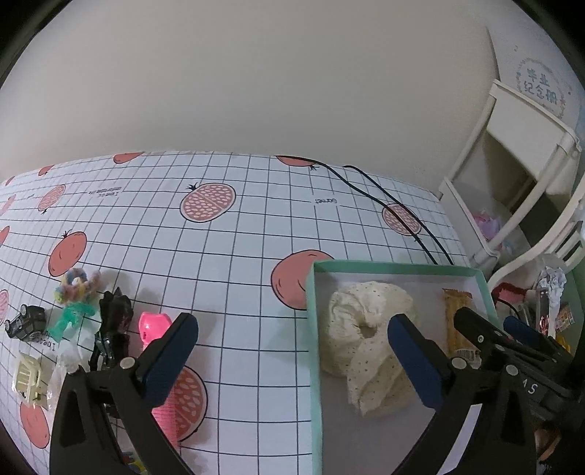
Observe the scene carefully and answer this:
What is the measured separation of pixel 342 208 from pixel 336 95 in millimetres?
208

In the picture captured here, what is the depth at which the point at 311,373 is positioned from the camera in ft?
0.494

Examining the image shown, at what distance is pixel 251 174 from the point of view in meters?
0.292

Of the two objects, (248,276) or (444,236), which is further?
(444,236)

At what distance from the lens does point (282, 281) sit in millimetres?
206

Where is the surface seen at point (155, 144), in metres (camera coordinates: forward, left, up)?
(0.353, 0.273, 0.215)

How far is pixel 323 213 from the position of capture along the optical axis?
0.878ft

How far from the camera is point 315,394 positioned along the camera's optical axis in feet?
0.425

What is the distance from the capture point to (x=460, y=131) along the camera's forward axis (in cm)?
31.7

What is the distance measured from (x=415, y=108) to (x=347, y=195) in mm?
236

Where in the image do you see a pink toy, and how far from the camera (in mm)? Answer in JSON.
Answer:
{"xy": [153, 325], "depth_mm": 131}

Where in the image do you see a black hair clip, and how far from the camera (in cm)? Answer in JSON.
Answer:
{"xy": [113, 318], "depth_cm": 12.9}

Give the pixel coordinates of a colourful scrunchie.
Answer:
(76, 281)

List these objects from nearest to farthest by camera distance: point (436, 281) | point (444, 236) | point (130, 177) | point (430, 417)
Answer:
1. point (430, 417)
2. point (436, 281)
3. point (130, 177)
4. point (444, 236)

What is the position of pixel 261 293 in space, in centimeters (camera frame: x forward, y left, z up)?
(19.5, 2.7, -3.7)

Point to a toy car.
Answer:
[25,321]

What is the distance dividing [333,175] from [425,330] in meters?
0.246

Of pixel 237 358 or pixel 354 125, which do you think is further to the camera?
pixel 354 125

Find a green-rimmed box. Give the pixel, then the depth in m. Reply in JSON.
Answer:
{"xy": [314, 329], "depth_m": 0.154}

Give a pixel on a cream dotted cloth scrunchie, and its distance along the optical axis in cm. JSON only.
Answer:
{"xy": [365, 329], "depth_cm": 16.5}

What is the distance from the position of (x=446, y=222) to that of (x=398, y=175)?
0.530 ft

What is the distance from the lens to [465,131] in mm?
313

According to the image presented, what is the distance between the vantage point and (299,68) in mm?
268
